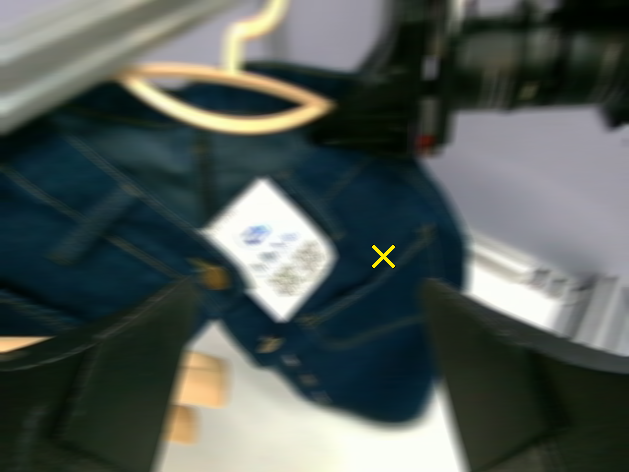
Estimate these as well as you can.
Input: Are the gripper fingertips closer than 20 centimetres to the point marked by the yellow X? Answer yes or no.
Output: Yes.
